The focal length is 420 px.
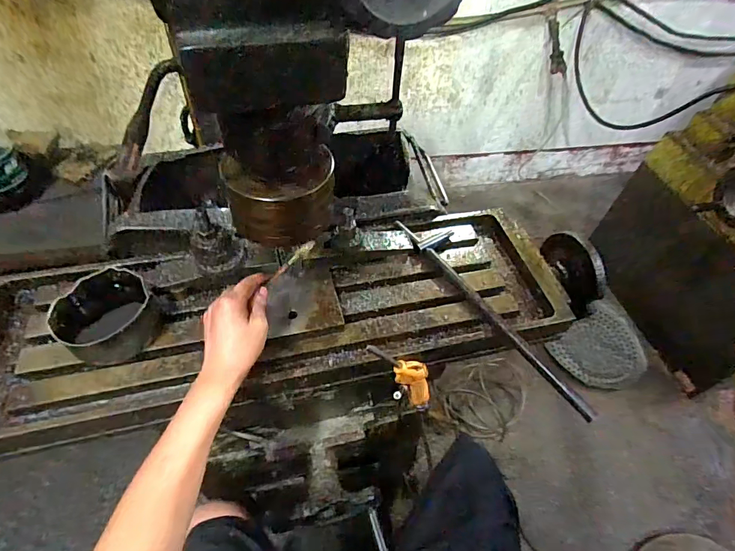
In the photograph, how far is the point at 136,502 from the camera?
33.3 centimetres

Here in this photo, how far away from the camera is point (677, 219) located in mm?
1454

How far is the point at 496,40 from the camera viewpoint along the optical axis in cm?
160.9

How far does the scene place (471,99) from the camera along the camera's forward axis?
5.833 ft

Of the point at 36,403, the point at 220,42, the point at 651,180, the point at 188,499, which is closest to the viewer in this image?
the point at 220,42

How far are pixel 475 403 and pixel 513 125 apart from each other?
1289 mm

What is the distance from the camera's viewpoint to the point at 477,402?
1.422 metres

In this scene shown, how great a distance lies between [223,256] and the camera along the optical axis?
0.539 m

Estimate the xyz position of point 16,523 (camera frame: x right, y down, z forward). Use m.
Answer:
(-0.953, 0.673, 1.134)

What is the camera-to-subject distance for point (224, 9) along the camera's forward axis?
0.287 metres

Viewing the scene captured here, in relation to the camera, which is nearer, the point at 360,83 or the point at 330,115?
the point at 330,115

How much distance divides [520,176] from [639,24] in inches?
30.81

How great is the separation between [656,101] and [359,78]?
136.0cm

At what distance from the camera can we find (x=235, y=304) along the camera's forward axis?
1.414ft

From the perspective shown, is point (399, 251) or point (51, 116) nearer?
point (399, 251)

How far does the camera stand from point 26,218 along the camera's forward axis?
51.46 inches

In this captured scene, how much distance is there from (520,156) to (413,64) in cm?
80.6

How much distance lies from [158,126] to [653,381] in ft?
6.734

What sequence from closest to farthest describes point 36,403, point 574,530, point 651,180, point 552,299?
point 36,403 → point 552,299 → point 574,530 → point 651,180

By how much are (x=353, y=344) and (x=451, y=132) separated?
1568 millimetres

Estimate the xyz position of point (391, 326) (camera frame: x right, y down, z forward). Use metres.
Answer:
(0.032, 0.070, 0.572)

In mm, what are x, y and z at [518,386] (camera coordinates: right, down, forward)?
(509, 375, 1407)
